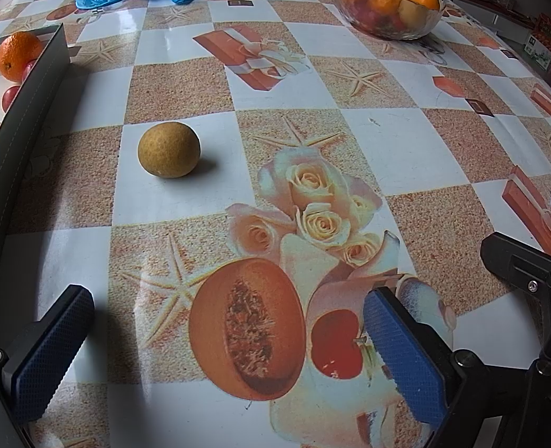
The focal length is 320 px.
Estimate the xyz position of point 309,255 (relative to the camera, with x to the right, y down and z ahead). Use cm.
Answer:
(1.4, 1.2, 12.9)

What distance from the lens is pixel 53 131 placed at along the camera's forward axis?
149 millimetres

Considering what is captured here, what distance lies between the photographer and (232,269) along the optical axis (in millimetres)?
121

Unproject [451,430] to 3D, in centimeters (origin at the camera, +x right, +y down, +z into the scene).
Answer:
(3.8, 4.2, 4.9)

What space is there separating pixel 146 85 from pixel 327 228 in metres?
0.141

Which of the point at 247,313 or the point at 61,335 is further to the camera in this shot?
the point at 247,313

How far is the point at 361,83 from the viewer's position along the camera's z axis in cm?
20.3

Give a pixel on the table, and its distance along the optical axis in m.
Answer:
(382, 130), 0.178 m

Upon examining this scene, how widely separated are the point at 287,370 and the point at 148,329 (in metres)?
0.050

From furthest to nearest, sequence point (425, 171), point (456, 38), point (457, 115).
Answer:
point (456, 38), point (457, 115), point (425, 171)

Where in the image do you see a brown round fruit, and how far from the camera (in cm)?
(169, 149), 12.6 cm

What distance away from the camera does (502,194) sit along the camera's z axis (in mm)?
164

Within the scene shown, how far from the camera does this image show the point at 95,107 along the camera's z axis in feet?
0.534

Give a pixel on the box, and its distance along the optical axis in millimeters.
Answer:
[8,172], 113 millimeters

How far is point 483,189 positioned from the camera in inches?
6.43

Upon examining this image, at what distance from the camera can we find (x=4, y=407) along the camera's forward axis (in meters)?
0.042

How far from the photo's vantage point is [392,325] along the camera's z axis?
9.3 centimetres

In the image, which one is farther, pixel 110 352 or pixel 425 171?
pixel 425 171

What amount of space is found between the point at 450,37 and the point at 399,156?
0.875 feet

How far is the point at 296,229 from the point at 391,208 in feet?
0.161
